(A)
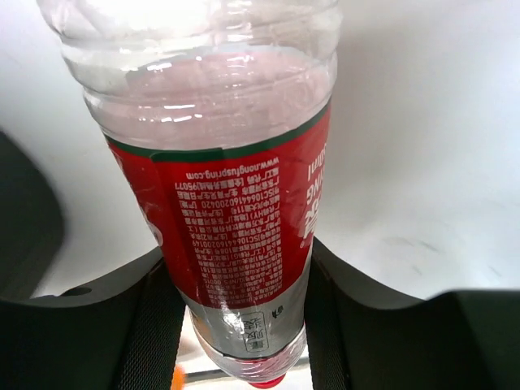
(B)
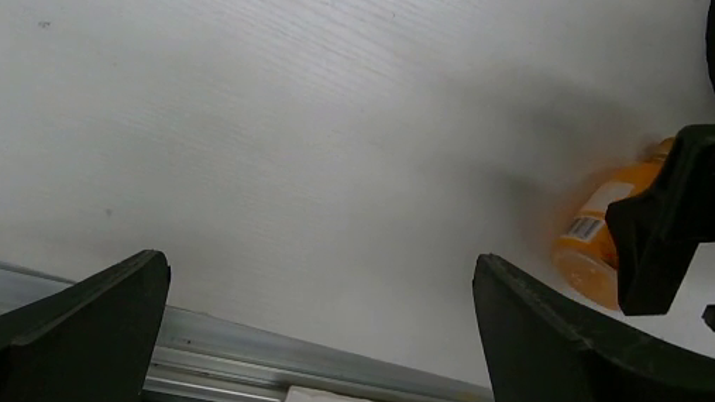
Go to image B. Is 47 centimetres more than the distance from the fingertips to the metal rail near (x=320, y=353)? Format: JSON {"result": true}
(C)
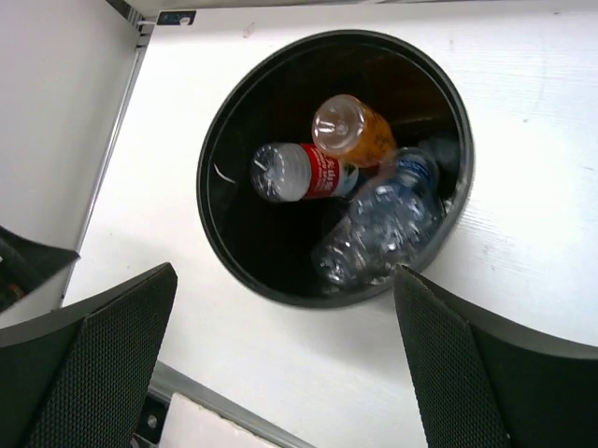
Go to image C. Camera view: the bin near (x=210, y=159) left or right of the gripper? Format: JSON {"result": "left"}
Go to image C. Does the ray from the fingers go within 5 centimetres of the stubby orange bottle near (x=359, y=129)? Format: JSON {"result": false}
